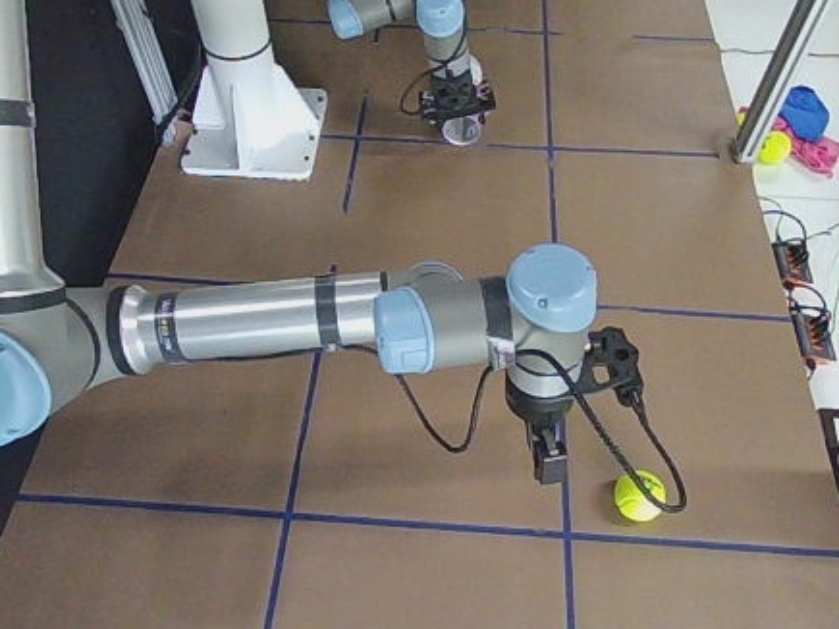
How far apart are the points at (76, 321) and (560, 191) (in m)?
0.970
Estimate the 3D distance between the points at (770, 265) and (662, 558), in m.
0.604
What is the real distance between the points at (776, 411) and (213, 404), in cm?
88.4
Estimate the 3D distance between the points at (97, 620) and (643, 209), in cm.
112.8
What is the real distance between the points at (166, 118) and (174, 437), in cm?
68.8
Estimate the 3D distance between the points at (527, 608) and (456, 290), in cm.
54.3
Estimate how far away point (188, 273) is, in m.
1.271
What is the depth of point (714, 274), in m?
1.274
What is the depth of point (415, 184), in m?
1.402
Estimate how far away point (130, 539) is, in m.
1.003
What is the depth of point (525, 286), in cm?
58.8
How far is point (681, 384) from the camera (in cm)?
114.7
